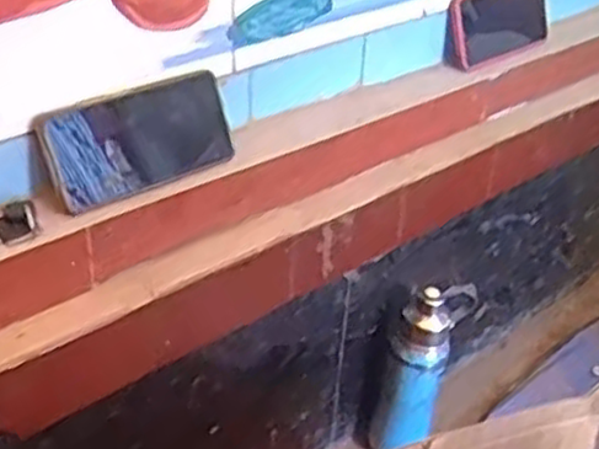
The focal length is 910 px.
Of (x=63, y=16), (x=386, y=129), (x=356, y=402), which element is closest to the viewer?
(x=63, y=16)

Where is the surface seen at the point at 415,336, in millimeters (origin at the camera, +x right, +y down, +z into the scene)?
(128, 124, 998)

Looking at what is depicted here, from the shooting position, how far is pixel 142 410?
833 mm

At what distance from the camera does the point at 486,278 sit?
117.4 centimetres

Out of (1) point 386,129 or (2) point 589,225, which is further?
(2) point 589,225

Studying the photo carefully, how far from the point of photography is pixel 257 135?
797 millimetres

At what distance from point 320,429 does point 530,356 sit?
38.4 cm

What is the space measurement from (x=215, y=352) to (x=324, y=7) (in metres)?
0.34

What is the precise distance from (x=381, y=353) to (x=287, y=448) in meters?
0.15

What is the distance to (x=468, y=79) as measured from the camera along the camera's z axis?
930 millimetres

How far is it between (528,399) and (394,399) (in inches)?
11.61

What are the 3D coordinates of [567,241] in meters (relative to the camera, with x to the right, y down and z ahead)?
(0.381, 0.024, 1.274)

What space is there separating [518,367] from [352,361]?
0.36 m

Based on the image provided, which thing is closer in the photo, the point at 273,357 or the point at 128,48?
the point at 128,48

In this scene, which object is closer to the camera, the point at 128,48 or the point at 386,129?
the point at 128,48

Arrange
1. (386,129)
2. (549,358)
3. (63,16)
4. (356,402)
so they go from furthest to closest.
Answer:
(549,358), (356,402), (386,129), (63,16)

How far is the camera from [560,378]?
1.27 metres

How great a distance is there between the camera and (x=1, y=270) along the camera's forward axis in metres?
0.65

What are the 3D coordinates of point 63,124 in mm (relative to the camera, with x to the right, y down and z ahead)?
(-171, -72, 667)

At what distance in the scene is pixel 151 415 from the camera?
0.84m

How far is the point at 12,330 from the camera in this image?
0.66m

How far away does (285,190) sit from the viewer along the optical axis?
0.81 meters

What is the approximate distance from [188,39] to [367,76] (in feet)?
0.71
